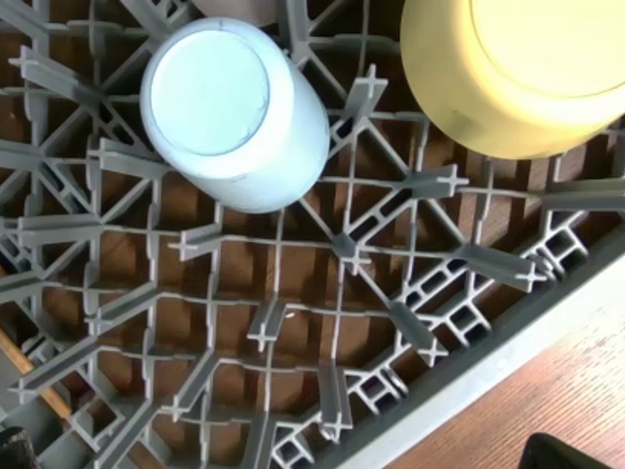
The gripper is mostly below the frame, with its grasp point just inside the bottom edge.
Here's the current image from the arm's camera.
Question: Left or right of the claw is the yellow bowl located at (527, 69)? Tell me briefly.
Answer: The yellow bowl? right.

Question: How far must you still advance to be level with the yellow bowl? Tell me briefly.
Answer: About 14.1 cm.

Question: Estimate the vertical offset, in the gripper's own frame, from the end-effector axis to the yellow bowl. Tell me briefly.
Answer: Estimate: 6.4 cm up.

